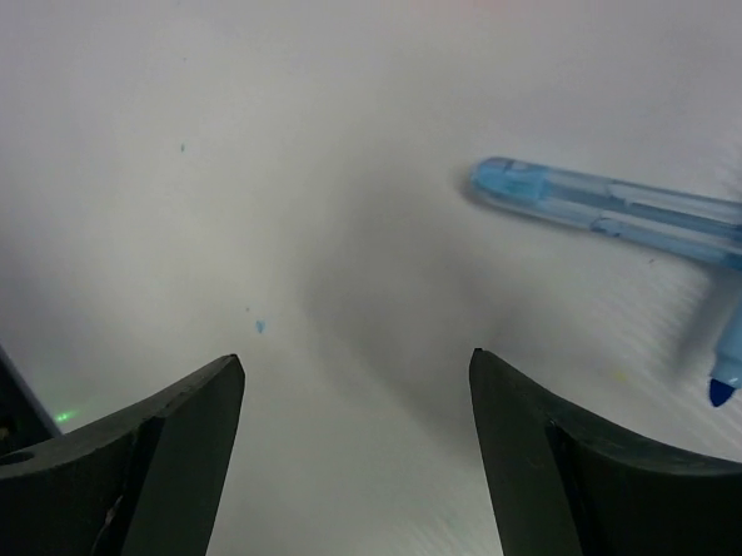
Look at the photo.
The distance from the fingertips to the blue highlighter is 101 millimetres.
